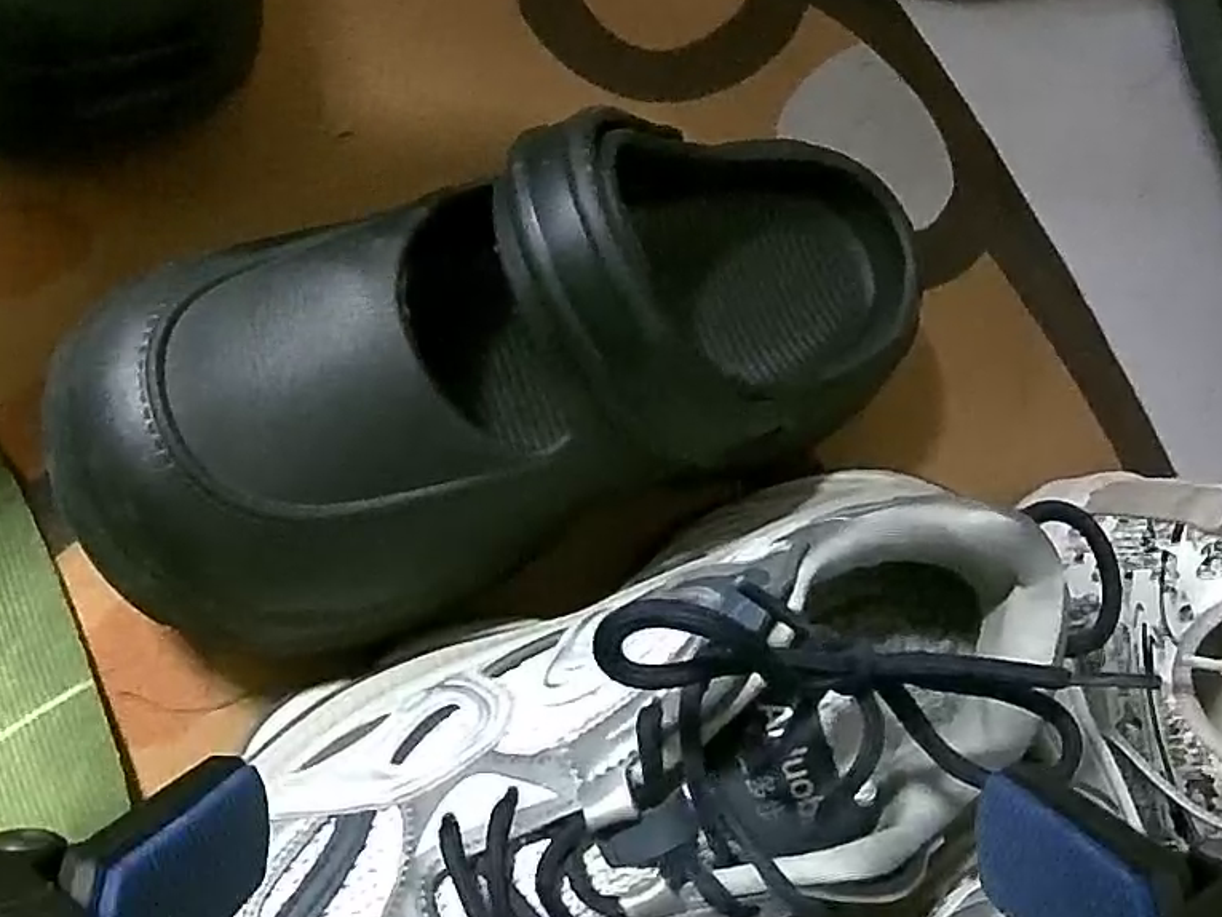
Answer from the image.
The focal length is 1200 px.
1. How long would a straight line from the black slipper at column 304, row 441 to the silver running shoe at column 516, row 823 be?
A. 198 mm B. 98 mm C. 24 mm D. 49 mm
B
2. Before I do anything, I need to know how wide the black slipper at column 304, row 441 is.
A. 90 mm B. 150 mm
A
